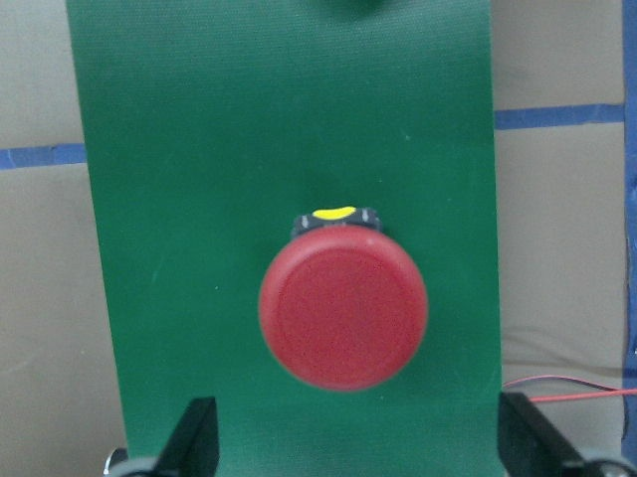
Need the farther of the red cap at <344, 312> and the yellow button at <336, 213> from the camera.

I think the yellow button.

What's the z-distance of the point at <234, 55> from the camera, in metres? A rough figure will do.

It's about 0.16 metres away.

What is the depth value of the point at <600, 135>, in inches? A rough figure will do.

Close to 9 inches.

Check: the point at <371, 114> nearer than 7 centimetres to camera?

No

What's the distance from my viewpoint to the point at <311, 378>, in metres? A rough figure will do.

Estimated at 0.14 metres.

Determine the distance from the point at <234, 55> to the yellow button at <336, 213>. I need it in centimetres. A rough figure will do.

About 7 centimetres apart.

